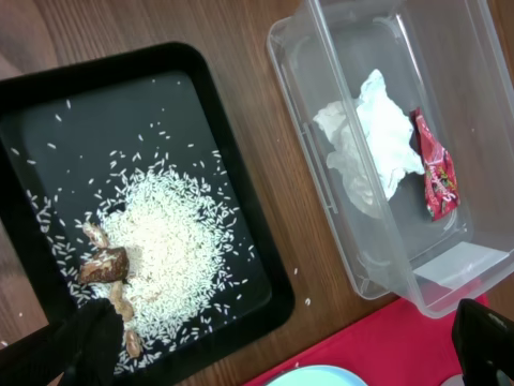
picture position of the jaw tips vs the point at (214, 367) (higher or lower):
higher
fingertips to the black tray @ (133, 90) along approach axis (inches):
10.2
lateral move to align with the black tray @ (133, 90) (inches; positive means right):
-5.6
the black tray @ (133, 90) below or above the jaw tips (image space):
above
